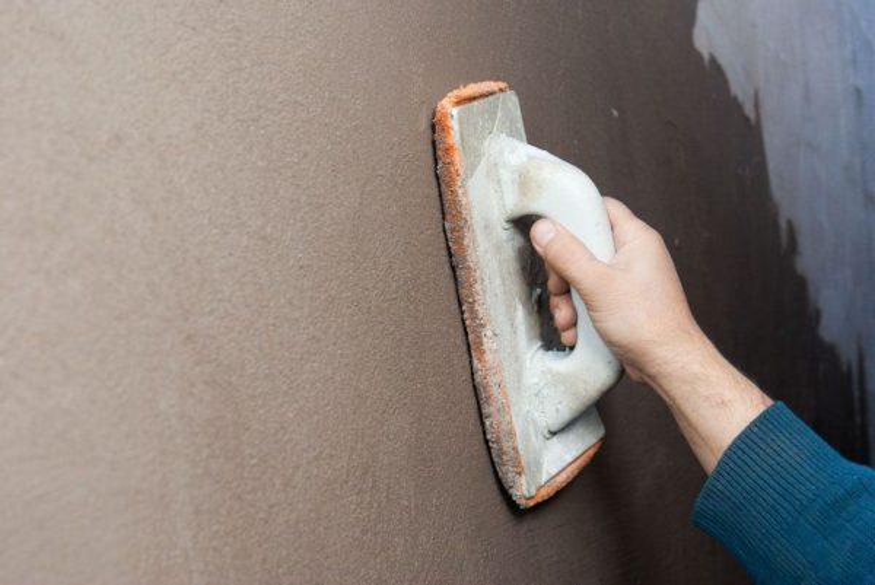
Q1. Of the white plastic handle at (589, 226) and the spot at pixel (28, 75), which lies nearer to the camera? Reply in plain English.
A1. In the depth comparison of the white plastic handle at (589, 226) and the spot at pixel (28, 75), the closer one is the spot at pixel (28, 75).

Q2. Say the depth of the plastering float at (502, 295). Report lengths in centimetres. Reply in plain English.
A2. Relative to the camera, the plastering float at (502, 295) sits at a depth of 100.5 centimeters.

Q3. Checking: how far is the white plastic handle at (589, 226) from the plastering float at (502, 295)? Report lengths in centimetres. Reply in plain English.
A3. Between the white plastic handle at (589, 226) and the plastering float at (502, 295), the distance is 7.1 centimeters.

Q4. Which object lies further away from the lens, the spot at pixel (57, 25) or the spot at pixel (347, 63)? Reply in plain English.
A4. Of the pair the spot at pixel (57, 25) and the spot at pixel (347, 63), the one farther out is the spot at pixel (347, 63).

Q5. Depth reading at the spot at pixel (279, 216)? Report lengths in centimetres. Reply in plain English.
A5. Looking through the camera, the spot at pixel (279, 216) is about 85.2 centimeters away.

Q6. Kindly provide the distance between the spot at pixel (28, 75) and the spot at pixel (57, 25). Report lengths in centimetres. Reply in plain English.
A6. The distance separating the spot at pixel (28, 75) and the spot at pixel (57, 25) is roughly 3.0 centimeters.

